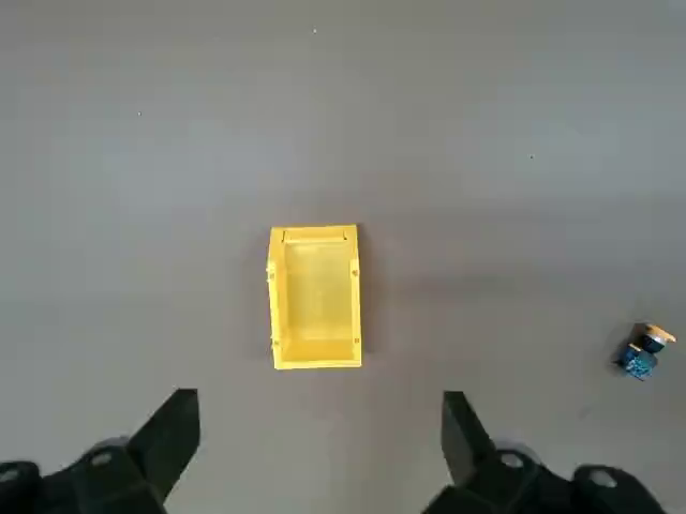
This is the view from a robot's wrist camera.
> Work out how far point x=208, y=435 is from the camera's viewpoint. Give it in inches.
25.1 in.
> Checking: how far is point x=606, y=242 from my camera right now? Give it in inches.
23.2 in.
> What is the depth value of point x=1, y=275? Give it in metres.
0.588 m.
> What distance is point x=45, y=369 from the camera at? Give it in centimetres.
61.5 cm.
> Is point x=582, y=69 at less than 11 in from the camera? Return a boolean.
False
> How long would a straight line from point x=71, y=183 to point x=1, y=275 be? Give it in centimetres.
17.3 cm.
